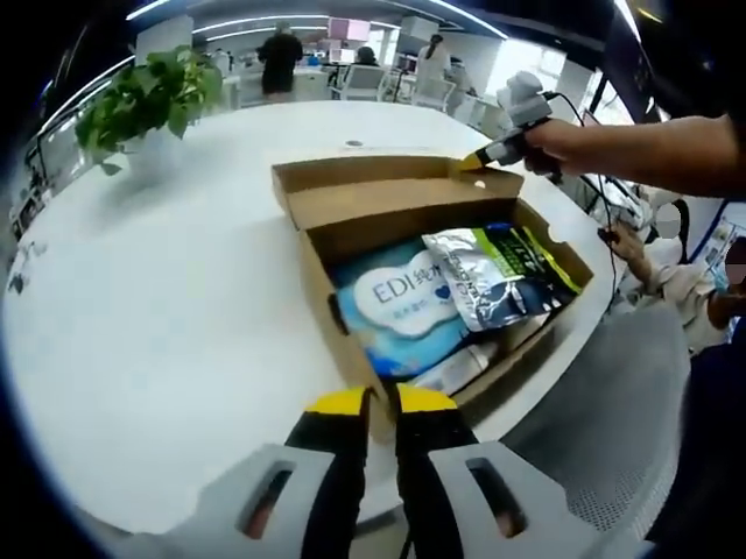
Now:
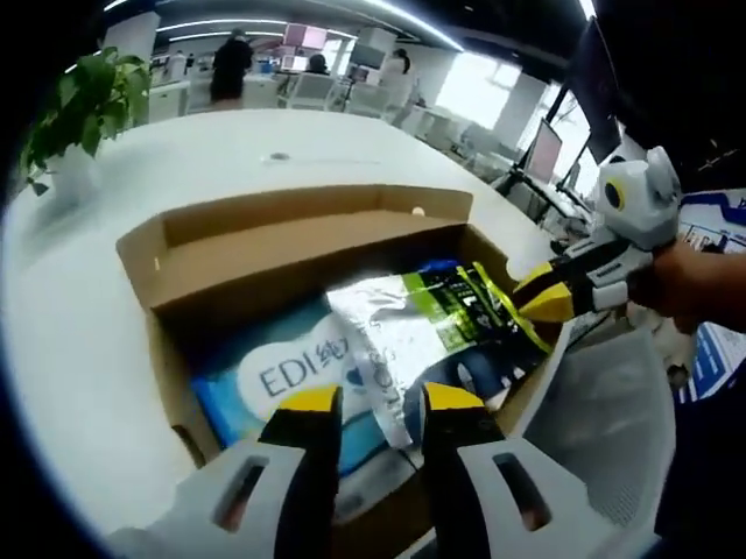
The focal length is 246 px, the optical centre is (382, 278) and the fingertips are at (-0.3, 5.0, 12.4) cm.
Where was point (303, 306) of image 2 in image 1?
[402, 245]
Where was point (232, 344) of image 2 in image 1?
[350, 267]
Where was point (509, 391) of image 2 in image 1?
[549, 315]
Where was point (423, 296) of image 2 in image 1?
[486, 244]
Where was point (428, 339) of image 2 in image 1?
[491, 270]
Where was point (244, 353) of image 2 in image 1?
[359, 273]
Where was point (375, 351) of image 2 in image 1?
[456, 273]
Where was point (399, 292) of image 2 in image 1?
[469, 239]
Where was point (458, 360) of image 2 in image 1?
[513, 285]
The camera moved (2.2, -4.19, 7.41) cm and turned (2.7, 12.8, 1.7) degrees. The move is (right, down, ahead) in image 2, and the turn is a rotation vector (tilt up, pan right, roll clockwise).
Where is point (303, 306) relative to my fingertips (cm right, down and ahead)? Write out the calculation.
In image 1: (402, 245)
Lens distortion: small
Corrected for the turn = (402, 245) rotated by (-2.7, -12.8, -1.7) degrees = (346, 257)
Shift in y = 257 − 306 = -49 px
Pixels from centre = 257 − 278 = -21 px
Depth = (focal length × move down − pixels from centre × move ahead) ÷ shift = (246 × (-4.19) − (-21) × 7.41) ÷ (-49) = (-1030.74 − (-155.61)) ÷ (-49) = -875.13 ÷ (-49) = 17.9 cm
Right of the camera ≈ -5.9 cm
Down from the camera ≈ 2.2 cm
Offset = (right, down, depth) − fingertips = (-5.9, 2.2, 17.9) − (-0.3, 5.0, 12.4) = (-5.6, -2.8, 5.5) cm
Between the fingers? no
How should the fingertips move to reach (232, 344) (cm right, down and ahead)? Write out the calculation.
In image 1: (350, 267)
Lens distortion: too large to triangulate
Estimated depth ≈ 13.9 cm
Right of the camera ≈ -10.0 cm
Down from the camera ≈ 4.4 cm
Offset = (right, down, depth) − fingertips = (-10.0, 4.4, 13.9) − (-0.3, 5.0, 12.4) = (-9.7, -0.6, 1.5) cm
Between the fingers? no
